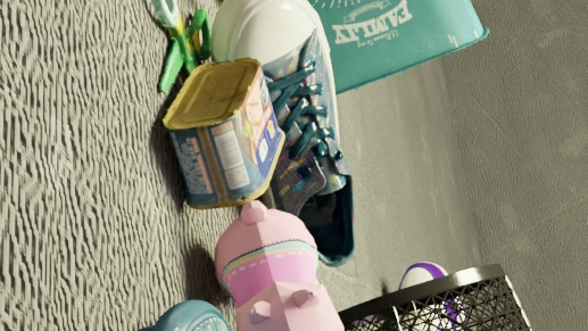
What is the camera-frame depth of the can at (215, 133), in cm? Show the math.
Edge pixels: (204, 64), (246, 203)
Actual span across the line of sight ≈ 9.3 cm
Span in the image = √((246 - 204)² + (203 - 64)²) = 145 px
Focal length ≈ 1040 px
Distance from the camera = focal length × actual span / span in the image = 1040 × 9.3 / 145 = 66.7 cm
